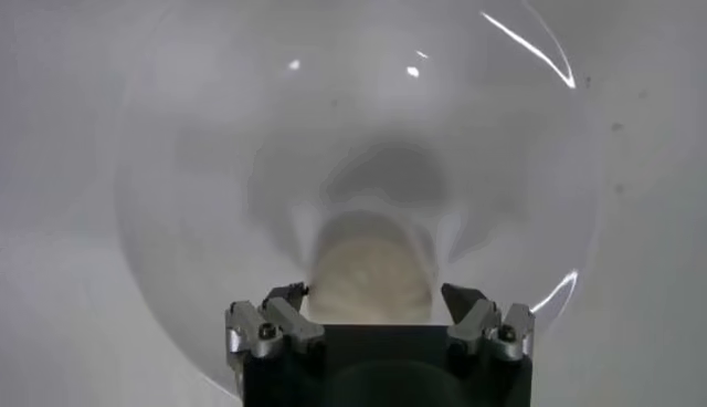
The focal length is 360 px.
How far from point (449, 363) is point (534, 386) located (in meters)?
0.16

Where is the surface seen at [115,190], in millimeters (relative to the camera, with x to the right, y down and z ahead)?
(-150, -9, 222)

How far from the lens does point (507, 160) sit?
0.26 metres

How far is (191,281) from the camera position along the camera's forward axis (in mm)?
234

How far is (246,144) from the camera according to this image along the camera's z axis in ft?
0.81

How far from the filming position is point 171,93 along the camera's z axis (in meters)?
0.23

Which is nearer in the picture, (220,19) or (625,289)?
(220,19)

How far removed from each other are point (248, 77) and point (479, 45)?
163mm

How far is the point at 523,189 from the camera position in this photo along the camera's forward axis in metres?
0.26

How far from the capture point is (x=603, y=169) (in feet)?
0.88

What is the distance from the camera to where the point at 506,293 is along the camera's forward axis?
0.840ft

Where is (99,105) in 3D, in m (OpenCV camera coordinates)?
(-0.175, -0.067, 0.244)

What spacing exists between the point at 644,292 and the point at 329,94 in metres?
0.27

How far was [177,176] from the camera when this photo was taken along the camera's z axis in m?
0.24

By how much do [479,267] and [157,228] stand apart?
8.59 inches

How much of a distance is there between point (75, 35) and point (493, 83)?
0.29 metres

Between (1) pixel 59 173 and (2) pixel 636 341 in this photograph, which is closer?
(1) pixel 59 173

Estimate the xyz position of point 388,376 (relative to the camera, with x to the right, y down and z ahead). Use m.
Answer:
(0.011, 0.062, 0.130)

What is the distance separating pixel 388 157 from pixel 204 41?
143 millimetres

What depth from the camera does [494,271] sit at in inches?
10.09
